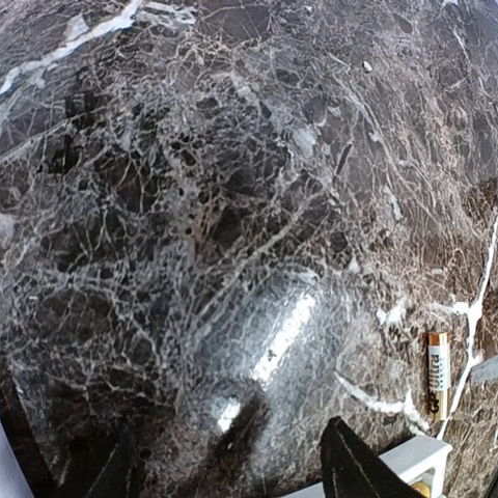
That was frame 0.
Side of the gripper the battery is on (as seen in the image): right
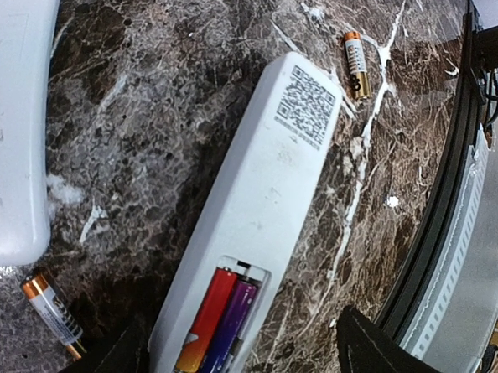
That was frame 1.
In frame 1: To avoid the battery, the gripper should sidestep left.
